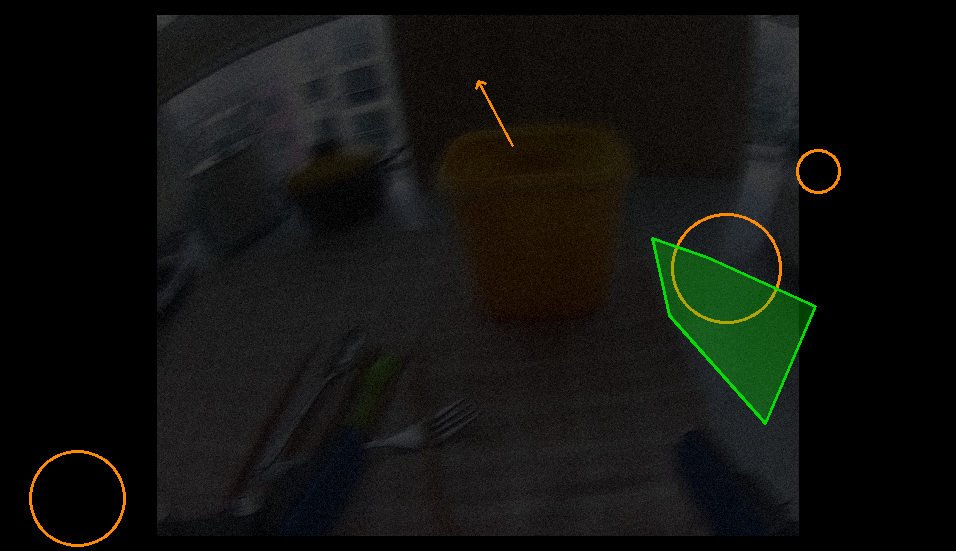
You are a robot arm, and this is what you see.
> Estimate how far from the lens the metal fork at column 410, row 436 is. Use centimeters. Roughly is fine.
26
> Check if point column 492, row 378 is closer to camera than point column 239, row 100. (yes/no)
yes
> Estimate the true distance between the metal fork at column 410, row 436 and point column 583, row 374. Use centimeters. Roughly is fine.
14
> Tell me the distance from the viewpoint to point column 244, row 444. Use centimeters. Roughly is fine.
27
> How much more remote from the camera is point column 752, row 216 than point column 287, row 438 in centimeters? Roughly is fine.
17
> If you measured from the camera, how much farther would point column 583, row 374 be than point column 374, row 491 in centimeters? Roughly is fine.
5
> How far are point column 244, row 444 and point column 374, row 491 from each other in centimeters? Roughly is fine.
14
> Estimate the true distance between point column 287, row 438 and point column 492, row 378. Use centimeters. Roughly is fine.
18
